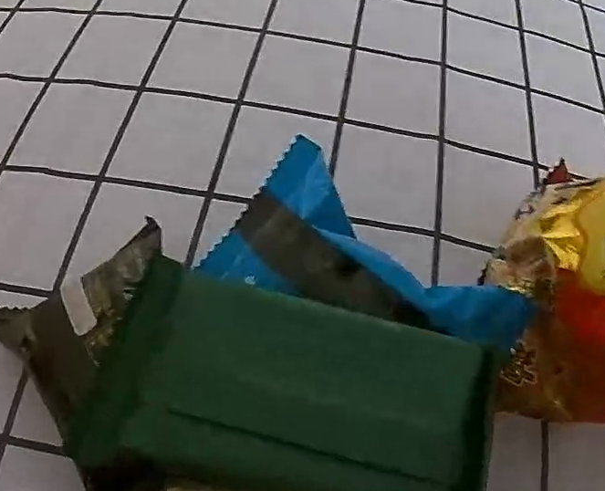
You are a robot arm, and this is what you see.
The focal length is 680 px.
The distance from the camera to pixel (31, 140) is 23.5 centimetres.
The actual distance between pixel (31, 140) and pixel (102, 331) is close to 11.1 centimetres.
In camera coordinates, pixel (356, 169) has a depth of 24.1 centimetres.
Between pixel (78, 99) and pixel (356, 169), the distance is 10.9 centimetres.
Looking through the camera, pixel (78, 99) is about 24.9 centimetres away.
